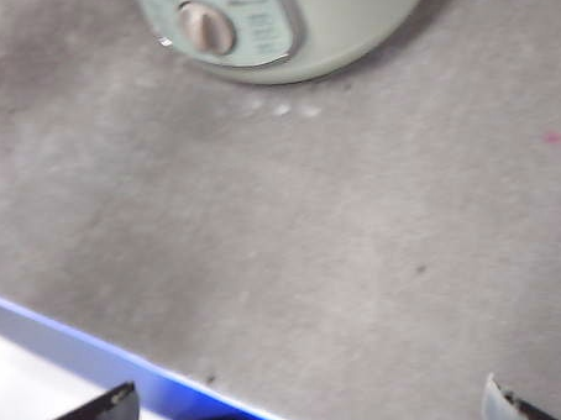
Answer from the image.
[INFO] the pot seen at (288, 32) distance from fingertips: 31 centimeters
